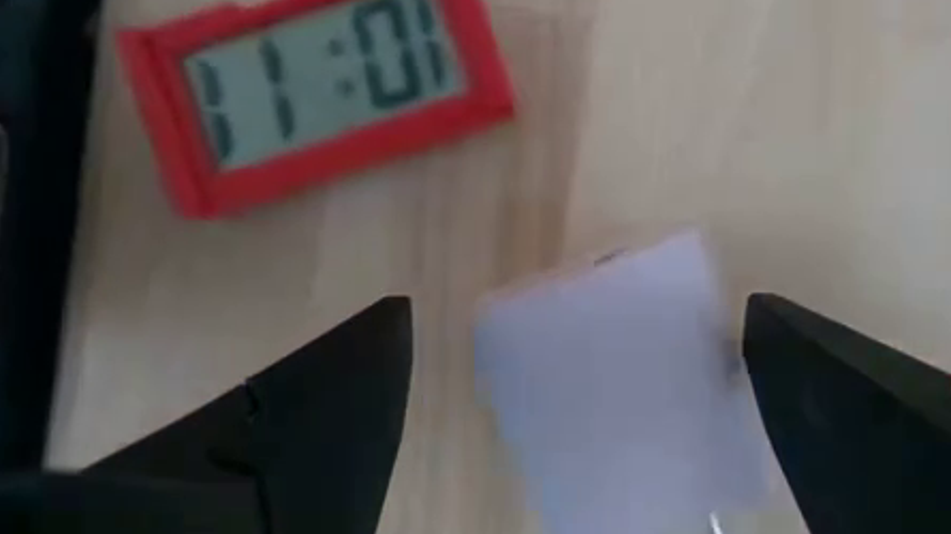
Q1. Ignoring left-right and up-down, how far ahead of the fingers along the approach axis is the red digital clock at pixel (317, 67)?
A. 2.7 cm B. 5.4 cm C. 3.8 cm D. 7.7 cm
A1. A

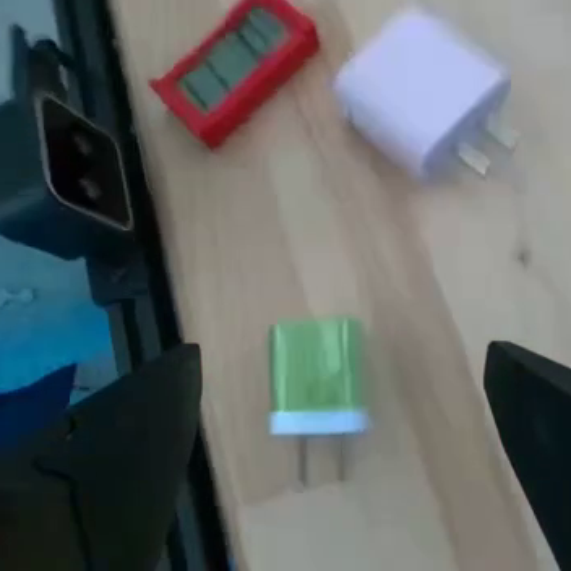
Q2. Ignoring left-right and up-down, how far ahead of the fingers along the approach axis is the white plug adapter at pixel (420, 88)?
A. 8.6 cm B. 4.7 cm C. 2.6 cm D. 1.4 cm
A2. A

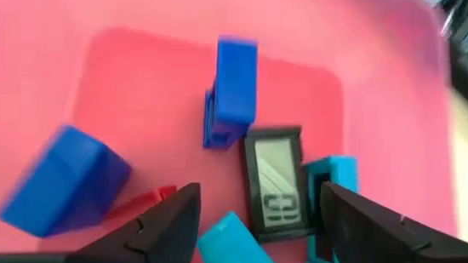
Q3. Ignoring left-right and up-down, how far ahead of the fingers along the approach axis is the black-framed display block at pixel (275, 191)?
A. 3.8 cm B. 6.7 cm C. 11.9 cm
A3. A

